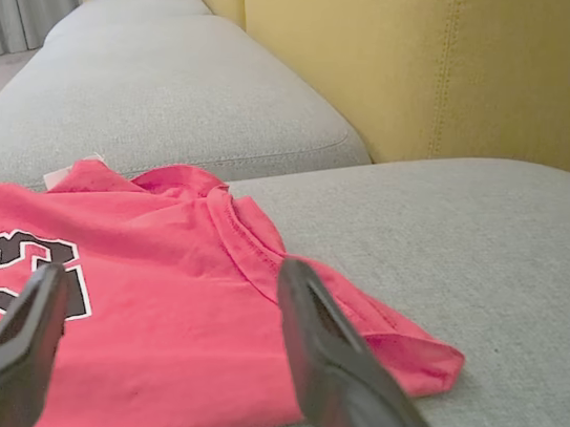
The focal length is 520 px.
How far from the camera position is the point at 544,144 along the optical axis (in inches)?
23.97

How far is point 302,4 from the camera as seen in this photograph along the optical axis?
0.937 metres

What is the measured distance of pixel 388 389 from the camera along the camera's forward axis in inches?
3.18

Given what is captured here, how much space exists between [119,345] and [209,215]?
0.110m

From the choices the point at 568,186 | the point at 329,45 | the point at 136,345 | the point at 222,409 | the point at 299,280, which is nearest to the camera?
the point at 299,280

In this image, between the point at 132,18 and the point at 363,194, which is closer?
the point at 363,194

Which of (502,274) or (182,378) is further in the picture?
(502,274)

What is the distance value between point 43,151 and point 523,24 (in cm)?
51.0

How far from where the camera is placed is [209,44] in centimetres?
103.5

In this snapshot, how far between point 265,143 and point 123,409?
0.450 metres

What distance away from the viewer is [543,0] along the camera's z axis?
1.768ft

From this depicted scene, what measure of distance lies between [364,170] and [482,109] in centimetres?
18.7

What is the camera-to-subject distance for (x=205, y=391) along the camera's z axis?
0.201 m

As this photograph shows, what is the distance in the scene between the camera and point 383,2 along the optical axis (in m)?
0.635

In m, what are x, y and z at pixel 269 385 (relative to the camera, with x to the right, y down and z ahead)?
(-0.006, 0.069, 0.209)

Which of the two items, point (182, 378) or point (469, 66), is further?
point (469, 66)

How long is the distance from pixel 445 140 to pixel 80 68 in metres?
0.616

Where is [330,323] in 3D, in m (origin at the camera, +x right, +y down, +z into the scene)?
(0.008, 0.020, 0.098)

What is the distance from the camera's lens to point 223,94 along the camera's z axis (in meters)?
0.704

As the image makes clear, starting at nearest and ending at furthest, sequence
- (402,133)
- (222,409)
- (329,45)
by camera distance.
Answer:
1. (222,409)
2. (402,133)
3. (329,45)

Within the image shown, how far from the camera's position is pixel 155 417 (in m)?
0.192

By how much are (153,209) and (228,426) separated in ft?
0.567

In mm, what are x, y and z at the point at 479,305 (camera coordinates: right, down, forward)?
(94, 47, 284)
